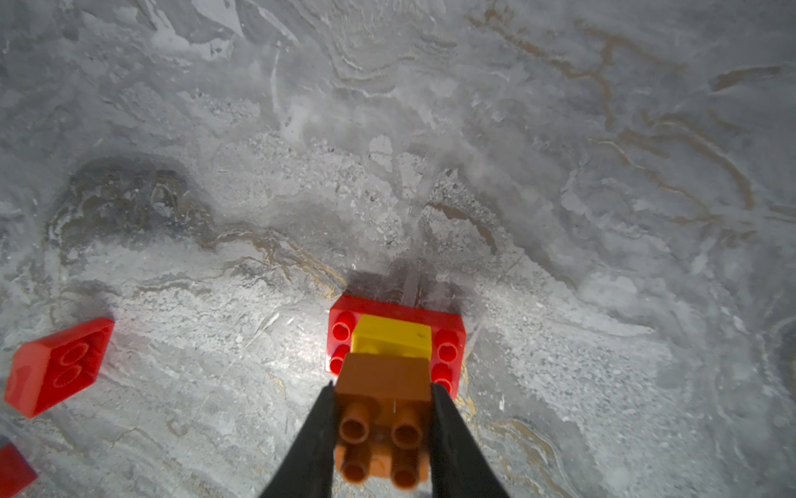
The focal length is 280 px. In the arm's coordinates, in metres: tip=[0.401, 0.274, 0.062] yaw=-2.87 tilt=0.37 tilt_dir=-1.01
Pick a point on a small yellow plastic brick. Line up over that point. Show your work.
Small yellow plastic brick: at (389, 335)
Spot straight below the gripper: (387, 402)
Offset right in the image ≈ -0.001 m
Offset up in the image ≈ 0.017 m
Image right, in the arm's axes = (cos(yaw), sin(yaw)) = (cos(-2.87), sin(-2.87)) = (-0.963, -0.268)
Image up, in the arm's axes = (-sin(yaw), cos(yaw)) = (0.268, -0.963)
Move = offset right × image right + offset up × image up = -0.001 × (-0.963, -0.268) + 0.017 × (0.268, -0.963) = (0.006, -0.016) m
Target = tip + move = (0.401, 0.274) + (0.006, -0.016) = (0.407, 0.258) m
Length of the move = √(0.006² + (-0.016)²) = 0.017 m
Lined up already (within 0.02 m)? 0.017 < 0.02, so yes
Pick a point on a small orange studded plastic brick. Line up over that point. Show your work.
Small orange studded plastic brick: at (382, 374)
Spot straight below the gripper: (387, 402)
Offset right in the image ≈ -0.001 m
Offset up in the image ≈ 0.012 m
Image right, in the arm's axes = (cos(yaw), sin(yaw)) = (cos(-2.87), sin(-2.87)) = (-0.963, -0.268)
Image up, in the arm's axes = (-sin(yaw), cos(yaw)) = (0.268, -0.963)
Move = offset right × image right + offset up × image up = -0.001 × (-0.963, -0.268) + 0.012 × (0.268, -0.963) = (0.004, -0.011) m
Target = tip + move = (0.401, 0.274) + (0.004, -0.011) = (0.405, 0.263) m
Length of the move = √(0.004² + (-0.011)²) = 0.012 m
Lined up already (within 0.02 m)? 0.012 < 0.02, so yes
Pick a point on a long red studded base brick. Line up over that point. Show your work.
Long red studded base brick: at (396, 308)
Spot straight below the gripper: (387, 402)
Offset right in the image ≈ -0.001 m
Offset up in the image ≈ 0.016 m
Image right, in the arm's axes = (cos(yaw), sin(yaw)) = (cos(-2.87), sin(-2.87)) = (-0.963, -0.268)
Image up, in the arm's axes = (-sin(yaw), cos(yaw)) = (0.268, -0.963)
Move = offset right × image right + offset up × image up = -0.001 × (-0.963, -0.268) + 0.016 × (0.268, -0.963) = (0.005, -0.015) m
Target = tip + move = (0.401, 0.274) + (0.005, -0.015) = (0.406, 0.259) m
Length of the move = √(0.005² + (-0.015)²) = 0.016 m
Lined up already (within 0.02 m)? 0.016 < 0.02, so yes
